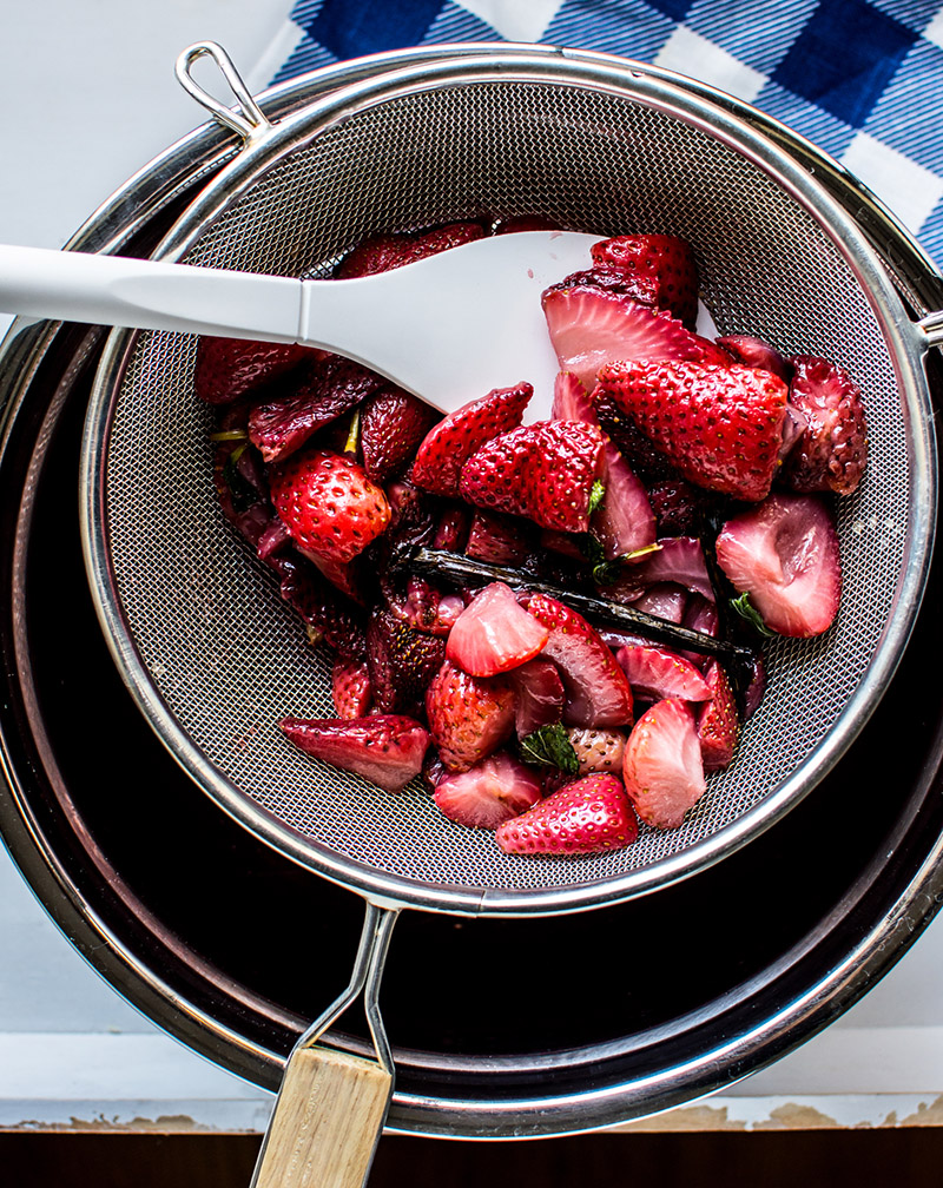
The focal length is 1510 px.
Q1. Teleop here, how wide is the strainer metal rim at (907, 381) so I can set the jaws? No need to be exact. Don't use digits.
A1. Nineteen centimetres

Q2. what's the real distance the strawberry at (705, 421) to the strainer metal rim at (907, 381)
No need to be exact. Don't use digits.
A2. Four centimetres

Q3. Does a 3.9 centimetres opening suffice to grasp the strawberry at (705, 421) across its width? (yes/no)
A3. Yes

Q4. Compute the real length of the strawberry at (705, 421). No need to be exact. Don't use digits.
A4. Four centimetres

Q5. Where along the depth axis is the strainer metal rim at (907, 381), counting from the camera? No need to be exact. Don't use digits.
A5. Thirty-two centimetres

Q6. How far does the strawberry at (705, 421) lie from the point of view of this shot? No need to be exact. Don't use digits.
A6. Thirty-two centimetres

